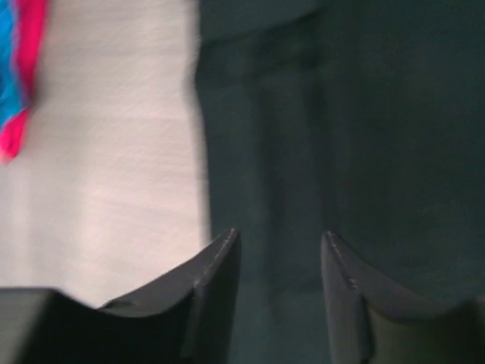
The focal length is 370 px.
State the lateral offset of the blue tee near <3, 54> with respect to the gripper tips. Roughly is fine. Left by 31 centimeters.
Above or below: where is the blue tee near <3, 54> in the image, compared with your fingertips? Above.
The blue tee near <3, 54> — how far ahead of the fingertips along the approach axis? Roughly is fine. 29 centimeters.
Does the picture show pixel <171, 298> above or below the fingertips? Below.
